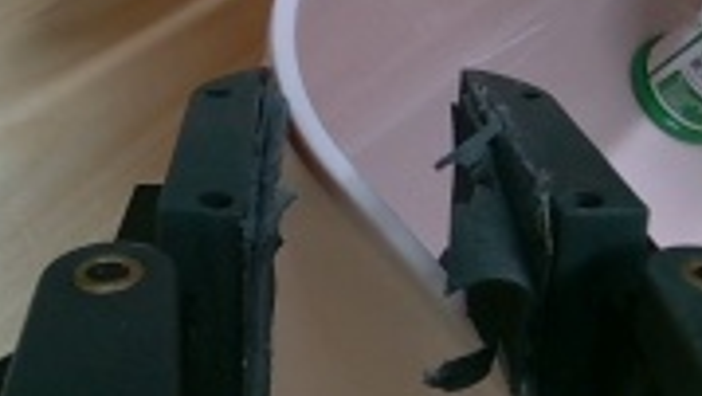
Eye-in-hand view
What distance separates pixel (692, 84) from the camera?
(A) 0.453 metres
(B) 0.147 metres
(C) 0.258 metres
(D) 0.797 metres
(C) 0.258 metres
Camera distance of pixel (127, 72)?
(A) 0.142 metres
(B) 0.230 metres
(B) 0.230 metres
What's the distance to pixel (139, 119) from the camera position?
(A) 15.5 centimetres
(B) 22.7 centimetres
(B) 22.7 centimetres
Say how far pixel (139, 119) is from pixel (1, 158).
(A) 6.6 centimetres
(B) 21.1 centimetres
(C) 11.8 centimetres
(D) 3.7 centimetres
(D) 3.7 centimetres
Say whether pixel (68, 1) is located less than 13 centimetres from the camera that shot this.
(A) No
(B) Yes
(A) No
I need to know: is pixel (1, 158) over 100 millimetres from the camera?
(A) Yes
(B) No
(A) Yes
